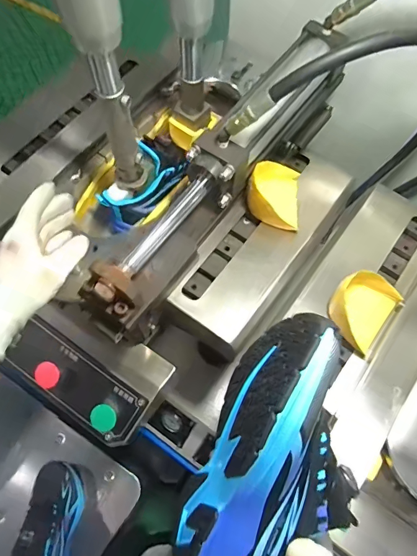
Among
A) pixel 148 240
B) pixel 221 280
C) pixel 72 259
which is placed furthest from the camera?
pixel 221 280

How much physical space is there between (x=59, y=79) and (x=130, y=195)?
0.273 m

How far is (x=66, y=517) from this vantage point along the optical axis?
2.216 feet

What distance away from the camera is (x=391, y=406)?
0.441m

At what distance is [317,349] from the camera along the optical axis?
0.815 feet

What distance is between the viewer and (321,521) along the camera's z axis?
27.6 cm

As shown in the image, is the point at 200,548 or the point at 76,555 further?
the point at 76,555

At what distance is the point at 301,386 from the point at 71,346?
408 mm

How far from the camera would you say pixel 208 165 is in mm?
515

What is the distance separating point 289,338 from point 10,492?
0.758 metres

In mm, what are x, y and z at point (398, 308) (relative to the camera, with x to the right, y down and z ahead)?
(259, 43, 508)

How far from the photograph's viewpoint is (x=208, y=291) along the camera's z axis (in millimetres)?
549

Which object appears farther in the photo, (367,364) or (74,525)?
(74,525)

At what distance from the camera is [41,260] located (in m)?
0.406

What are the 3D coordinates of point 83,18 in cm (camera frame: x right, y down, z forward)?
(-11.2, -23.2, 37.1)

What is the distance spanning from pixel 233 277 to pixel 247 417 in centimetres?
30.7

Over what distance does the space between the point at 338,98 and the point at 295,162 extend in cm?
15.0

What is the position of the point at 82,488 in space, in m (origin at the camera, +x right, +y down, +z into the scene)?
(-0.252, 0.422, 0.723)

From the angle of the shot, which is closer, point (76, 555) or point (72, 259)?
point (72, 259)

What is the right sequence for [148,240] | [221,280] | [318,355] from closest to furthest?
[318,355], [148,240], [221,280]

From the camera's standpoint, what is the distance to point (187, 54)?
0.566m

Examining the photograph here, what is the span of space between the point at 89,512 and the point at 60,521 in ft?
0.223

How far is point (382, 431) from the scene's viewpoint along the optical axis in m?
0.430
